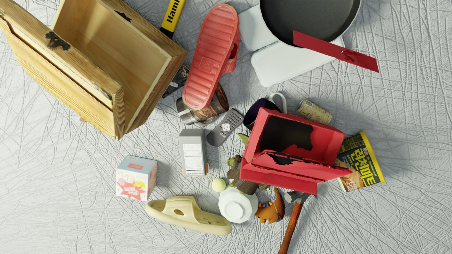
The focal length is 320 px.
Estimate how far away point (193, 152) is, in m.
0.857
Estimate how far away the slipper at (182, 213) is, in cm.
94.3
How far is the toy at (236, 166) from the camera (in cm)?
86.1
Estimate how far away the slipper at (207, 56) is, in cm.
74.2
